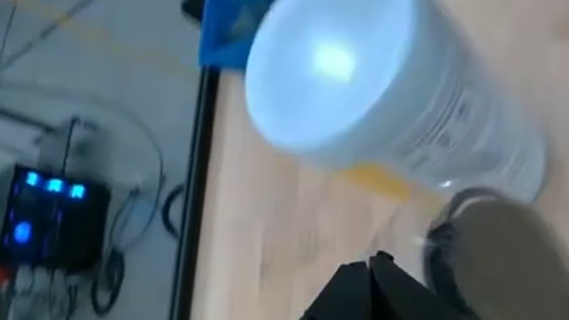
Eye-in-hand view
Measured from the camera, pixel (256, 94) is 25.1 cm away.
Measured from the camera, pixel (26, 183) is 235.5 cm away.
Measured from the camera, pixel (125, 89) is 281.5 cm away.
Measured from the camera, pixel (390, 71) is 20.1 cm away.
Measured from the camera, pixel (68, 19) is 383.4 cm away.
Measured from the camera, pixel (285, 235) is 49.5 cm away.
